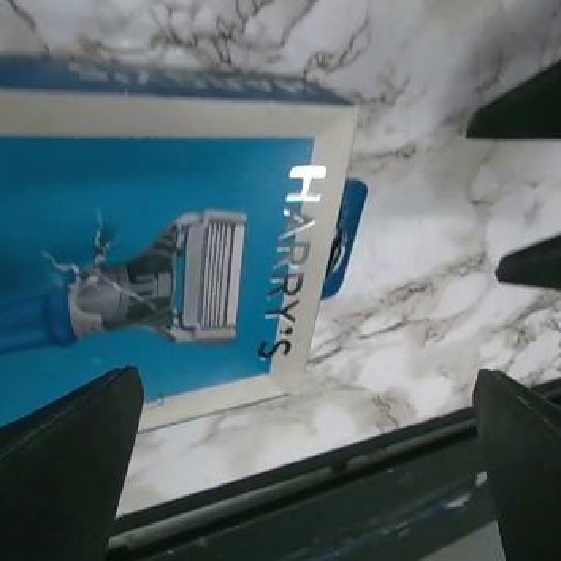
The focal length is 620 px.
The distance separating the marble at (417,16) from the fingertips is 15.3 cm.
